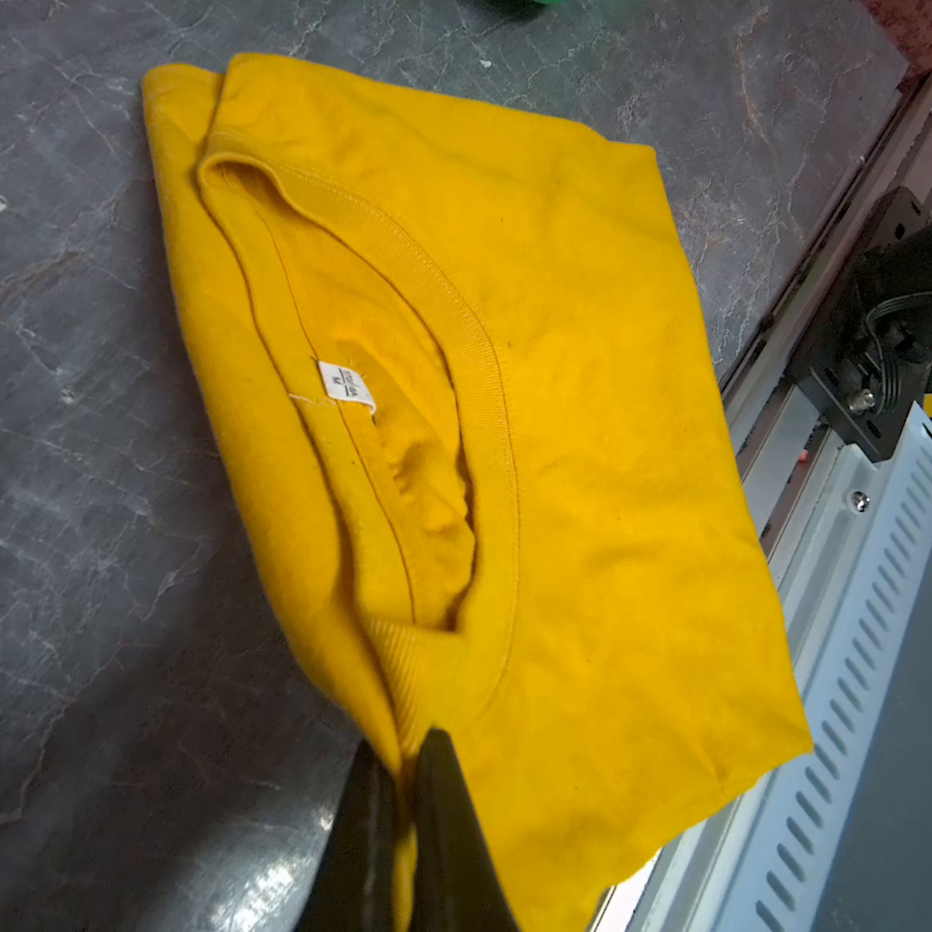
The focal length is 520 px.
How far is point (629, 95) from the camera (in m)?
0.288
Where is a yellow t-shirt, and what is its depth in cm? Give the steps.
Position in the image: (505, 535)
Edges: (367, 80), (616, 882)
Size in pixels = sqrt((616 - 367)^2 + (882 - 80)^2) = 840 px
True size: about 28.4 cm
Distance = focal length * true size / size in pixels = 520 * 28.4 / 840 = 17.6 cm
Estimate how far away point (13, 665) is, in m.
0.139
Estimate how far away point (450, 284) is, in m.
0.191
